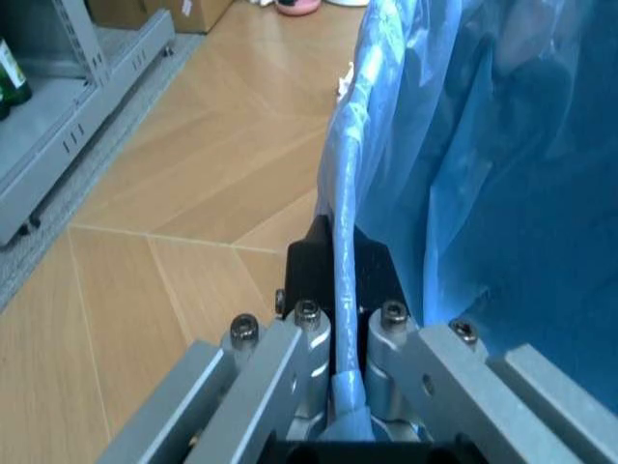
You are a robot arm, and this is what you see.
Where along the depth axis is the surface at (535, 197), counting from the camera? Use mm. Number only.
209

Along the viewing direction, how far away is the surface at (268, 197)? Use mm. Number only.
729

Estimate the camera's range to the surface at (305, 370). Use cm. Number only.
9

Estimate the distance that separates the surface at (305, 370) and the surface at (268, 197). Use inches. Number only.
26

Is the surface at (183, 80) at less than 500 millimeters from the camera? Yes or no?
No.

